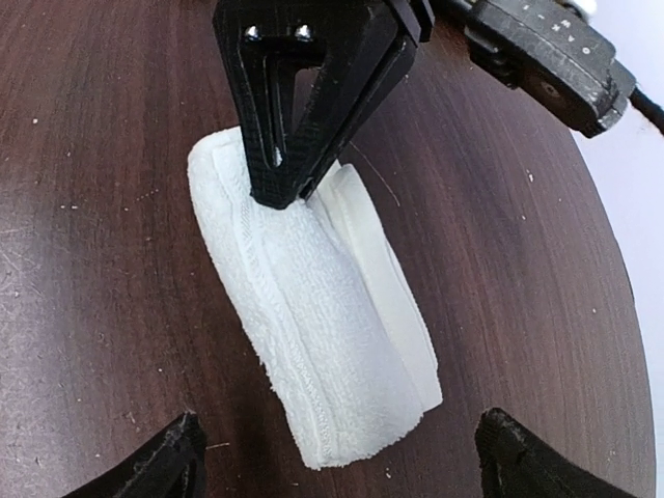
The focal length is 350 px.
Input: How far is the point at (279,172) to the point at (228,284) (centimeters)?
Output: ~4.2 centimeters
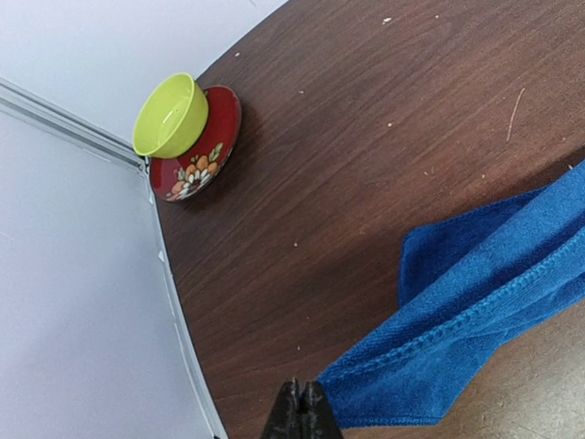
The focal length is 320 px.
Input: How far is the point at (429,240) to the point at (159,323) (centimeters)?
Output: ~30.5 centimeters
